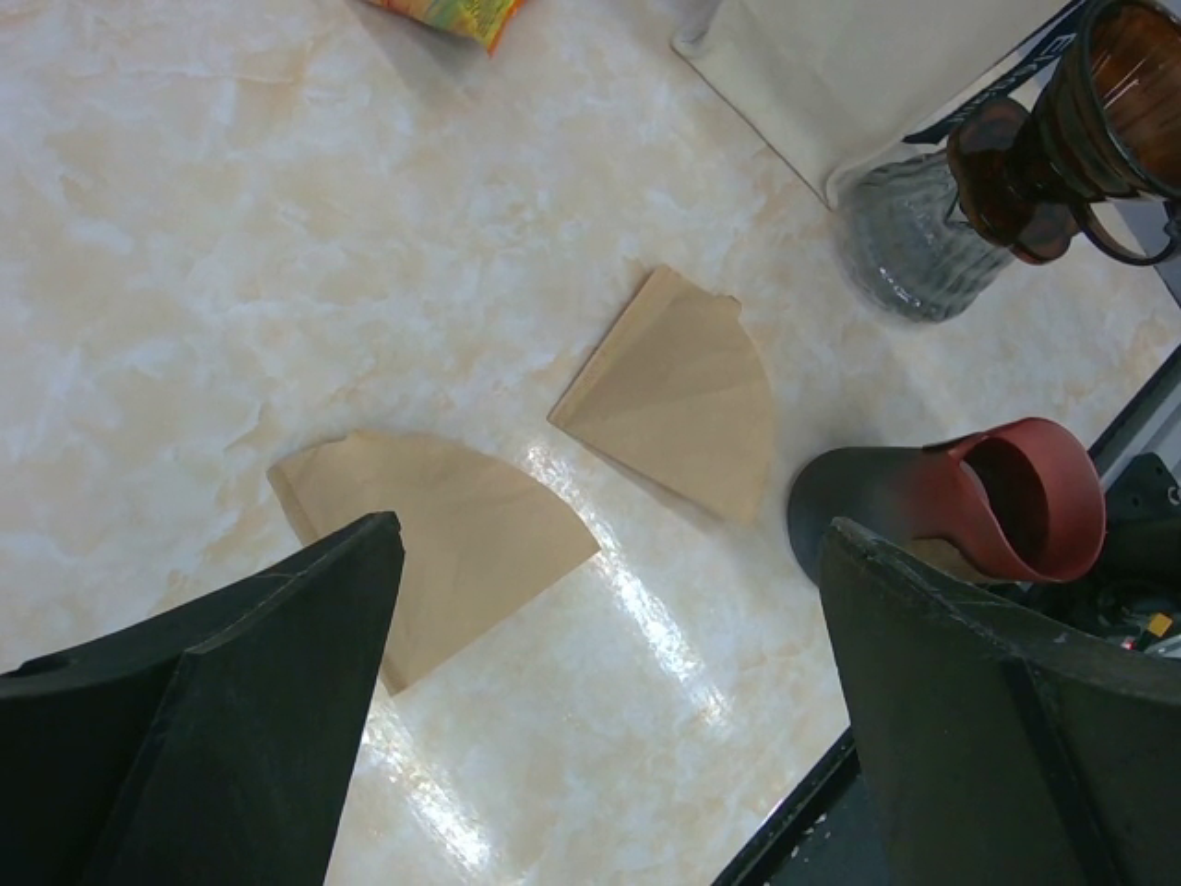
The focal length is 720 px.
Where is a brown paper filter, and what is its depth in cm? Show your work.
Pixel: (489, 536)
Edges: (370, 431), (497, 622)
Span in pixels = √((497 − 370)² + (622 − 431)²) = 229 px
Real span ≈ 10.4 cm
Depth = focal length × real span ÷ span in pixels = 720 × 10.4 ÷ 229 = 32.7 cm
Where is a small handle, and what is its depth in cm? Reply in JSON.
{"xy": [1080, 211], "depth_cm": 36.0}
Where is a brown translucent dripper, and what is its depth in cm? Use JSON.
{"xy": [1100, 137], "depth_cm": 31.0}
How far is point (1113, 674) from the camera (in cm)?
7.1
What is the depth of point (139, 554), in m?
0.294
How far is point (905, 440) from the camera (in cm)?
45.6
